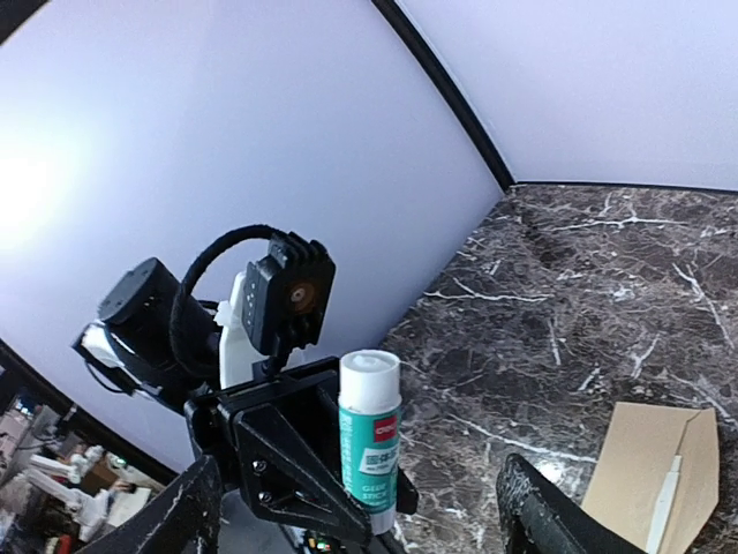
Query: Viewed from the camera, which direction does the envelope at (644, 439) move if it trades places with the glue tube at (370, 398): right or left?
Result: Left
Query: Looking from the camera, where would a wedge on the glue tube at (370, 398) stop it from drifting sideways into the envelope at (644, 439), left or right?
Result: Right
